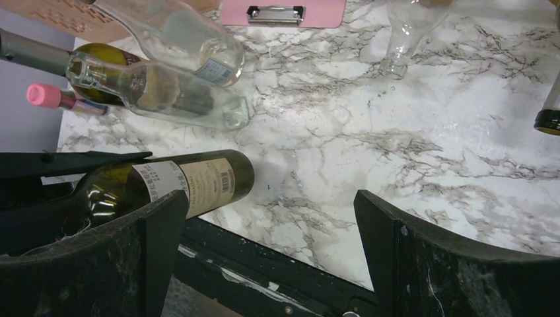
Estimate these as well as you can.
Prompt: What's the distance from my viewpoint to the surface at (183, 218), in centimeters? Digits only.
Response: 14.1

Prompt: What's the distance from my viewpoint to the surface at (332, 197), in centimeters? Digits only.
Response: 41.3

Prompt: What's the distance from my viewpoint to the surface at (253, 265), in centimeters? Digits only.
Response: 46.6

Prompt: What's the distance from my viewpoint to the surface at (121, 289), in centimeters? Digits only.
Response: 8.8

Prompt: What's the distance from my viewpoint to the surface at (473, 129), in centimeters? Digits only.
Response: 34.3

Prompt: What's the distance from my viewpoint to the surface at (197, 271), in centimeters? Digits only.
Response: 50.9

